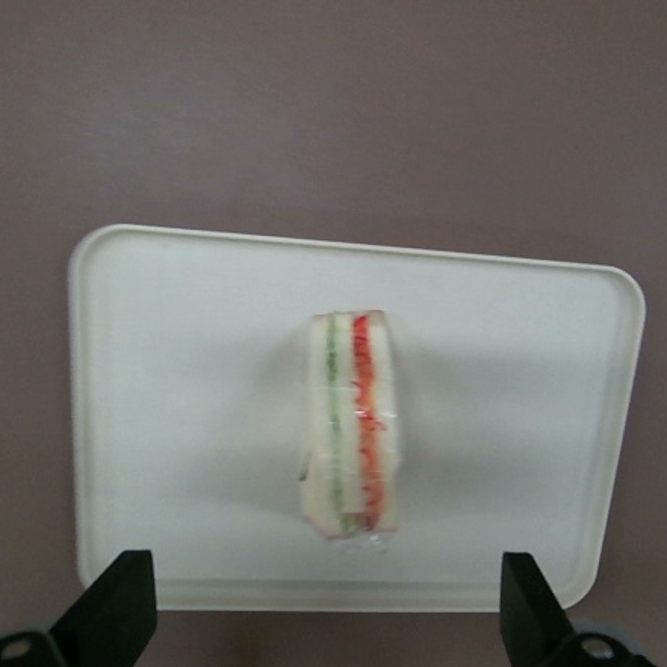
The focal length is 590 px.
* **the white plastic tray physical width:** 27 cm
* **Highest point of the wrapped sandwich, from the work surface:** 10 cm
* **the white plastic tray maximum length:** 39 cm
